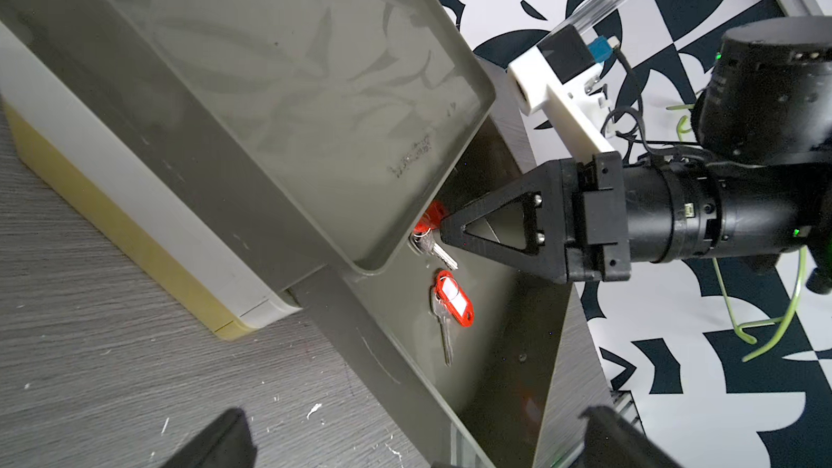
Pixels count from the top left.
the red tag at (x=452, y=296) lateral offset:
Right: 3 centimetres
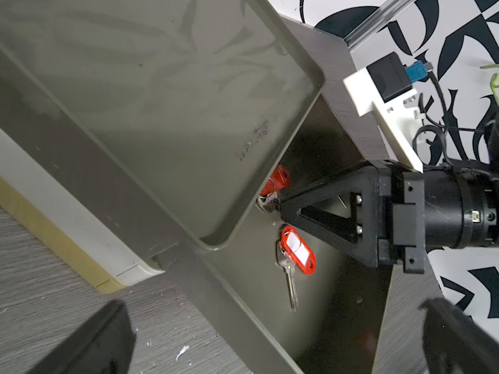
the red tag at (x=292, y=242) lateral offset:
Right: 2 centimetres
